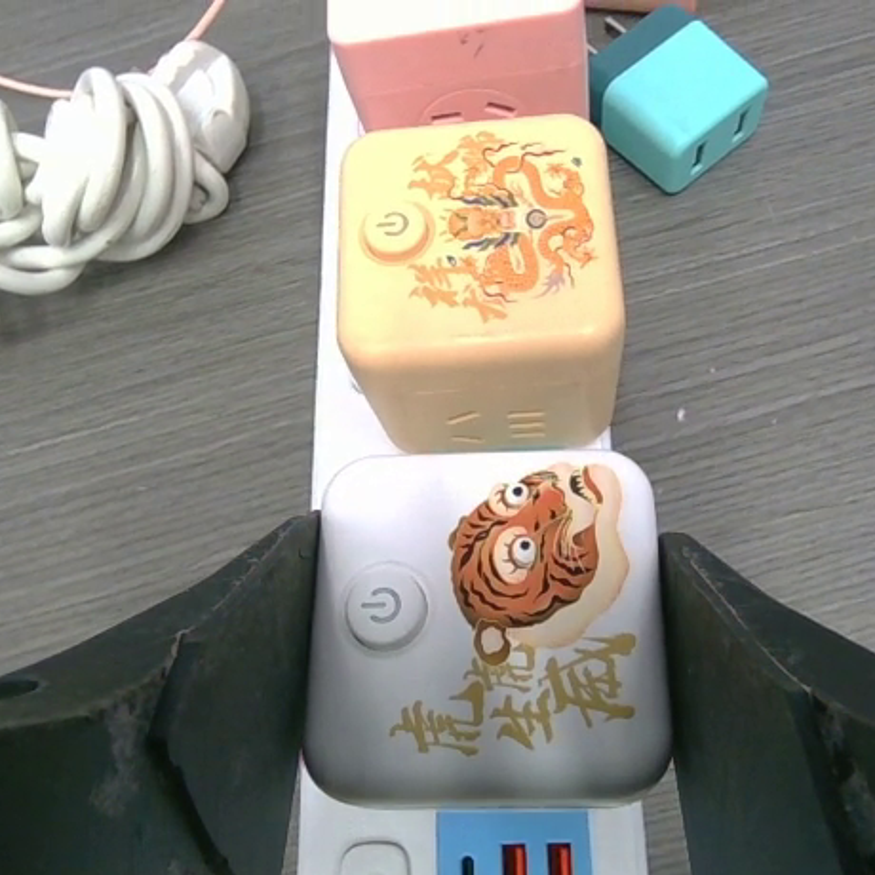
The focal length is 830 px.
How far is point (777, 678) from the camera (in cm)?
8.5
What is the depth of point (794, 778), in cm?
8.0
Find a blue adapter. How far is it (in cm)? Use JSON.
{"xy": [678, 94], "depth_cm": 24.8}
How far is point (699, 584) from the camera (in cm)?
11.7
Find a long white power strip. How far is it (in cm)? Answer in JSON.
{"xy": [331, 826], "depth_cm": 18.7}
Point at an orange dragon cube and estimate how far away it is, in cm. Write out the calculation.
Location: (482, 295)
Edge pixels: (339, 293), (620, 277)
Apparent size = √((620 - 339)² + (293 - 277)²) = 281 px
Physical size ≈ 5.6 cm
Depth = focal length × physical size / apparent size = 830 × 5.6 / 281 = 16.5 cm
